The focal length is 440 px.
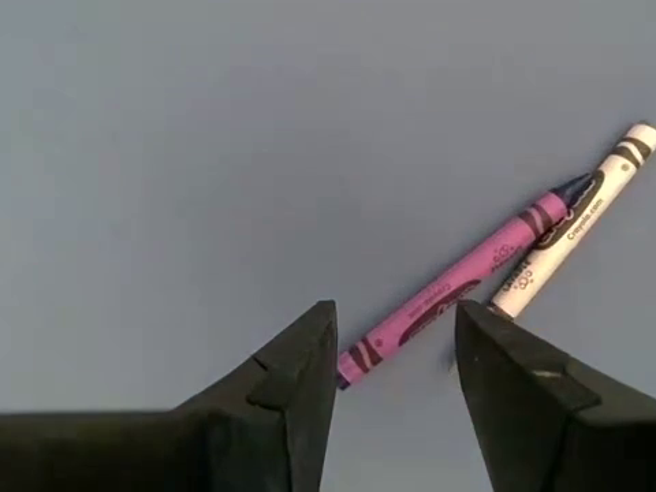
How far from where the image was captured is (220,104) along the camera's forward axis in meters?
0.12

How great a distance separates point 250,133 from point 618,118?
0.11 meters

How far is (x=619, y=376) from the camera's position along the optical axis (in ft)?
0.47

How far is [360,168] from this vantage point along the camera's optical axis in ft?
0.41

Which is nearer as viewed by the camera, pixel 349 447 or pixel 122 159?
pixel 122 159

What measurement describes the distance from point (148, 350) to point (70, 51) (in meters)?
0.08

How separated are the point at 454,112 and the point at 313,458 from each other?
0.10m

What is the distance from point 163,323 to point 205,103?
0.06 meters

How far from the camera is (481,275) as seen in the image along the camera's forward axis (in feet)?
0.43

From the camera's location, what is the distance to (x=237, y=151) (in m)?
0.12

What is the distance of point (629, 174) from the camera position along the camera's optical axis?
126mm

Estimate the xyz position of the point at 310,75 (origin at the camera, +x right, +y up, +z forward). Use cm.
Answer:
(-0.4, 4.6, 11.9)

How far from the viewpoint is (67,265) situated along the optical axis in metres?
0.13

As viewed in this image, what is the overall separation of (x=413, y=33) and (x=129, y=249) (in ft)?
0.32

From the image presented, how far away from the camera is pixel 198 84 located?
11.8 centimetres

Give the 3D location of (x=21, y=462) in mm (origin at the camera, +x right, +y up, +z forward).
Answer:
(-25, -17, 37)

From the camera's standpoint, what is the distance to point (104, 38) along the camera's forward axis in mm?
115

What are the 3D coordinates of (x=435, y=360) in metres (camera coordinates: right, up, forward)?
(0.034, -0.036, 0.139)

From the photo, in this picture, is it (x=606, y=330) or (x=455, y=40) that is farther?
(x=606, y=330)

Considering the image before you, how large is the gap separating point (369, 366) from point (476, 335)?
0.155 ft

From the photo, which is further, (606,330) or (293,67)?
(606,330)
